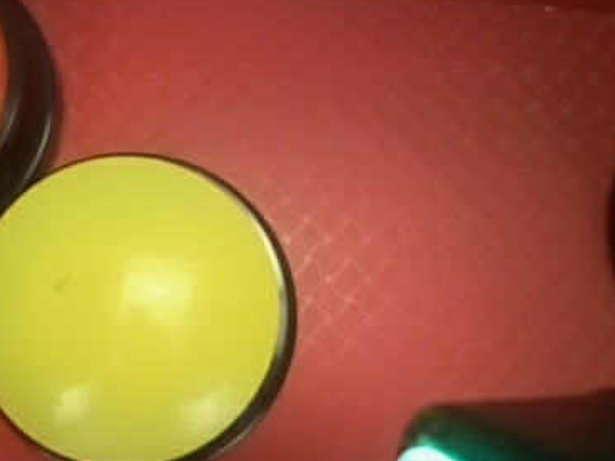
**Question:** Kindly provide the distance between the spot at 351,460 and the spot at 111,181. Use millimetres. Format: JSON
**Answer:** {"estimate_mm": 97}

**Question:** Seen from the camera, which is farther off, the spot at 411,181 or the spot at 229,348? Format: JSON
**Answer:** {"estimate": "spot at 411,181"}

**Question:** Which one's nearer, the spot at 493,341 or the spot at 111,181? Format: JSON
**Answer:** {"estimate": "spot at 111,181"}

**Question:** How long would a straight line from the spot at 493,341 to the spot at 411,181 be? Use millimetres. Format: JSON
**Answer:** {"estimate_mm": 52}

